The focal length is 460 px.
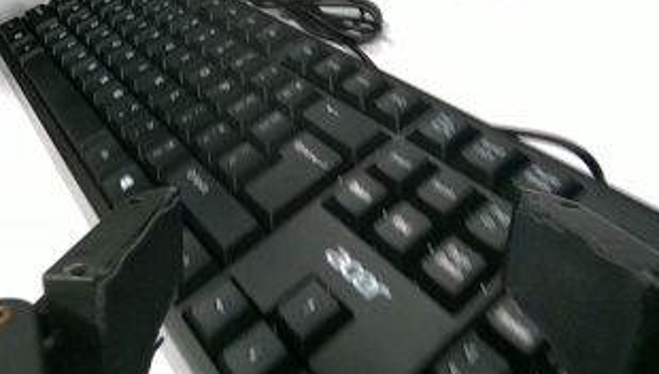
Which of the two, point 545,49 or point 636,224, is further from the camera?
point 545,49

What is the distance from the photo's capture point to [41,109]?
230mm

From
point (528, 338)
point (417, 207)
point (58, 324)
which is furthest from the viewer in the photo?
point (417, 207)

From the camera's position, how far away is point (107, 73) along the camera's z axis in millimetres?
233

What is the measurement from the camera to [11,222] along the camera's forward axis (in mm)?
196

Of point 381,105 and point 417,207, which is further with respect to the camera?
point 381,105

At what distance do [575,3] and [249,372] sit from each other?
0.782 feet

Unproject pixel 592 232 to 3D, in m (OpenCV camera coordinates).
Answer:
(0.041, 0.007, 0.076)

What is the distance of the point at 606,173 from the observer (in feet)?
0.548

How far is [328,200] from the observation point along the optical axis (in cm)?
15.7

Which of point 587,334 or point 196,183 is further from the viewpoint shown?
point 196,183

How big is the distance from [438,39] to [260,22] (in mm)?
92

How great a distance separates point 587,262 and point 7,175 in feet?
0.812

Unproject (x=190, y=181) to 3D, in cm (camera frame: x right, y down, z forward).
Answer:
(-5.3, -0.2, 17.2)

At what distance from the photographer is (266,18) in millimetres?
240

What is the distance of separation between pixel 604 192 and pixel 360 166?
0.074m

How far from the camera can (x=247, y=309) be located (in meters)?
0.135

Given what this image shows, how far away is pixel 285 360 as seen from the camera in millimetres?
124

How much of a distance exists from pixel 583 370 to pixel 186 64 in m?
0.206

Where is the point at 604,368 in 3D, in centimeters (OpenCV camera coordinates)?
(3.9, 2.6, 6.9)

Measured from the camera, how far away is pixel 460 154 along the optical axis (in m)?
0.160

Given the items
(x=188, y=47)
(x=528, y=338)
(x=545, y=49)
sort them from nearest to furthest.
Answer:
(x=528, y=338), (x=545, y=49), (x=188, y=47)

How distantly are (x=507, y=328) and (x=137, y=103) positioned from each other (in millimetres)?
178
